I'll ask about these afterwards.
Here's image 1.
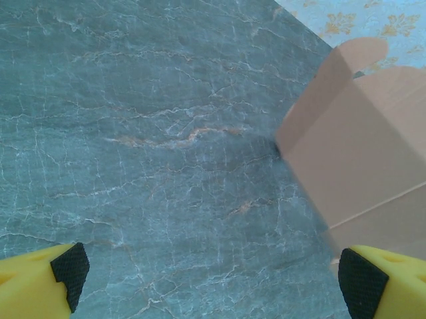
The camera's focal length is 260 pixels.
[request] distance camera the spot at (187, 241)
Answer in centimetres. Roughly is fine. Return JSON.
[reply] {"answer_cm": 29}
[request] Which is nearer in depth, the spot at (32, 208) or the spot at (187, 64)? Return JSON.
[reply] {"answer": "spot at (32, 208)"}
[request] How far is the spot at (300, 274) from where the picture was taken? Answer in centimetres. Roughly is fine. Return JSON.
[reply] {"answer_cm": 37}
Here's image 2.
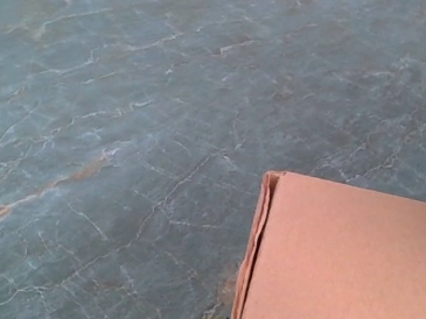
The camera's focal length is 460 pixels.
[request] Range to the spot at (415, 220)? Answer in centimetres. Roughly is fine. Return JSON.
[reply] {"answer_cm": 8}
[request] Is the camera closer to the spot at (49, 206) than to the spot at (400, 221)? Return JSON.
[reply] {"answer": false}
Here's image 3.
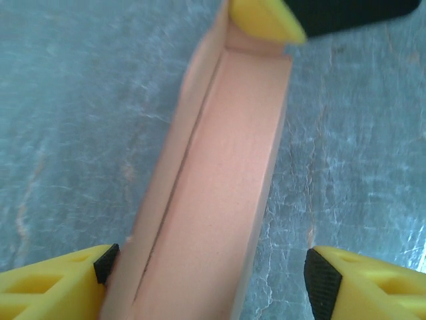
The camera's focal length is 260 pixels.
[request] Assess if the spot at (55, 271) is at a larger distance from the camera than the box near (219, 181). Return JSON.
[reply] {"answer": false}
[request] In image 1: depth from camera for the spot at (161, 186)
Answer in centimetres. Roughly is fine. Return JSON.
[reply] {"answer_cm": 28}
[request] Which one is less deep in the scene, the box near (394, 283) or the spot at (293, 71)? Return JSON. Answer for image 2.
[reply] {"answer": "box near (394, 283)"}
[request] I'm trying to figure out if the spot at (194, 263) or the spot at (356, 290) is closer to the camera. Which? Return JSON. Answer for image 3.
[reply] {"answer": "spot at (356, 290)"}
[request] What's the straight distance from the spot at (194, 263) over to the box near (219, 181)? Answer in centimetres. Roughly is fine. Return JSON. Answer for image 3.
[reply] {"answer_cm": 4}
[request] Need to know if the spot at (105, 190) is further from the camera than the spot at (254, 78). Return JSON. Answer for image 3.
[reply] {"answer": true}
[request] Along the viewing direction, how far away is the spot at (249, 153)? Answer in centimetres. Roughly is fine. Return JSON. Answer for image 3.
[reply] {"answer_cm": 12}
